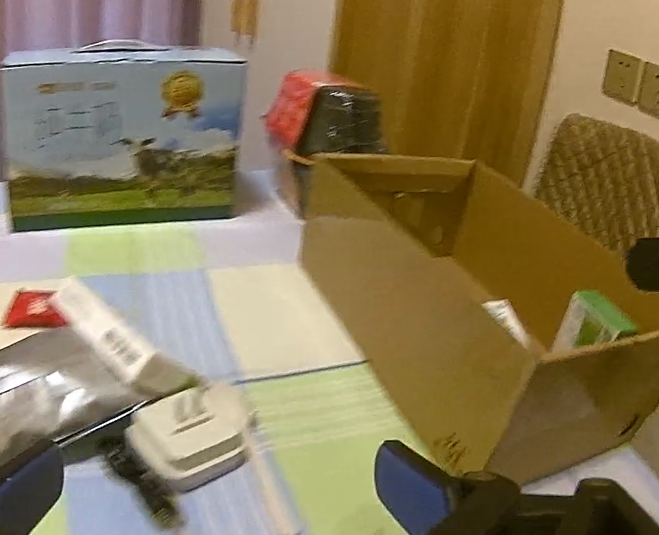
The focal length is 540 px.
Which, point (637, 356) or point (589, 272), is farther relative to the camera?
point (589, 272)

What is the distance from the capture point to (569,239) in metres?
0.501

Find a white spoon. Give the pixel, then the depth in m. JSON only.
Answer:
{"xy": [278, 501], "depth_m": 0.326}

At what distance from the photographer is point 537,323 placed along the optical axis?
54.8cm

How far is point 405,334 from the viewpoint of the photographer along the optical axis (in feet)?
1.331

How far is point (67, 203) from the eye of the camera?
567 millimetres

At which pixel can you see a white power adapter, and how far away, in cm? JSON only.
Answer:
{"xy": [195, 443], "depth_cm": 31.9}

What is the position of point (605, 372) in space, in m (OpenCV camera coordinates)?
(0.189, 0.064, 0.328)

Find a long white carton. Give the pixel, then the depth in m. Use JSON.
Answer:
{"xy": [122, 352], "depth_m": 0.337}

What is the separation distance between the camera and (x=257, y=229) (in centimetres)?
66.3

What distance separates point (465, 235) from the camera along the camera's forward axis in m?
0.649

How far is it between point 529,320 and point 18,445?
495mm

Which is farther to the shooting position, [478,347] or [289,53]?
[289,53]

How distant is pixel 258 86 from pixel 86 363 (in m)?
0.851

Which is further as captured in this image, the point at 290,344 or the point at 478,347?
the point at 290,344

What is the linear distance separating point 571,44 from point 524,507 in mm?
1075

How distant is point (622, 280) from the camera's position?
0.441 metres

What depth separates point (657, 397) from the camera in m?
0.406

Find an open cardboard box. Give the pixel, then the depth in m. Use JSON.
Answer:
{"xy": [420, 319], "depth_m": 0.386}

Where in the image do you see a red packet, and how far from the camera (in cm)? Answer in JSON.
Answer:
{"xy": [35, 308], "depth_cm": 41.9}

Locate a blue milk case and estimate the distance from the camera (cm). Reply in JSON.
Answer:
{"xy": [122, 141], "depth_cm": 56.1}

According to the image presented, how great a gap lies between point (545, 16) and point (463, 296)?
33.64 inches

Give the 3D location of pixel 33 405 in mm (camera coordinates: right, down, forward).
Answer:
(-183, 86, 296)
